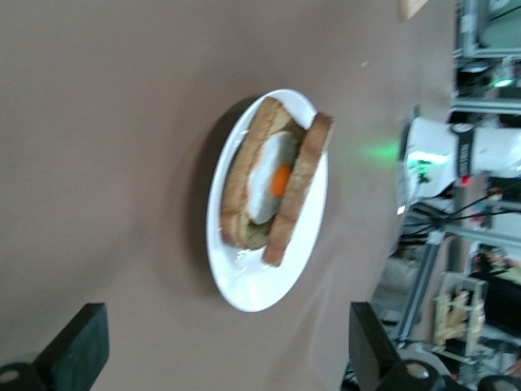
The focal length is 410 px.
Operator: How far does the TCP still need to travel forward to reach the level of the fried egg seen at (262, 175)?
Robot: about 0.207 m
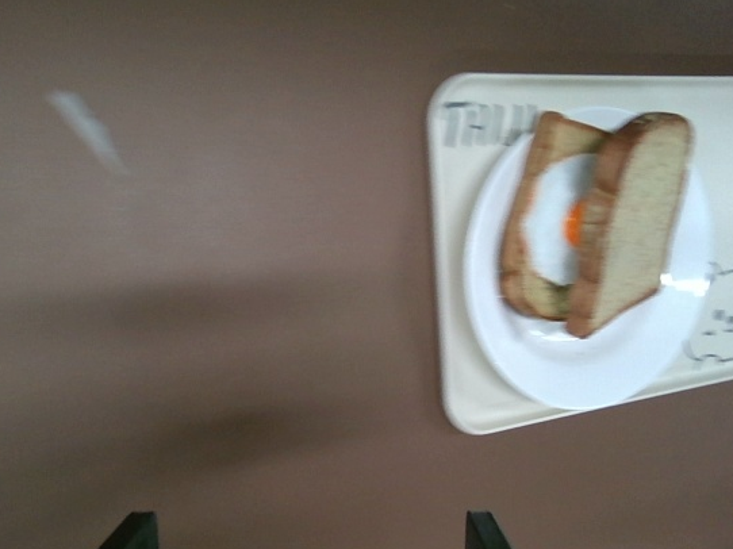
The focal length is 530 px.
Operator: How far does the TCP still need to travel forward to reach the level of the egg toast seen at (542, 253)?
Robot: about 0.221 m
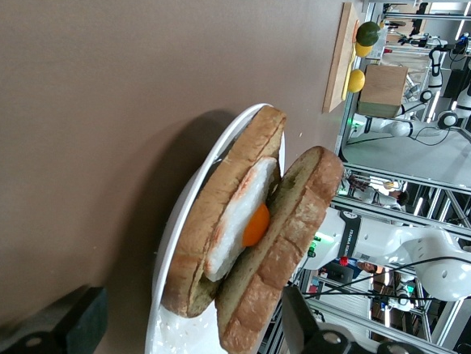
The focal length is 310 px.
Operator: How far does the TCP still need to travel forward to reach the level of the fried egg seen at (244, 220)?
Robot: about 0.036 m
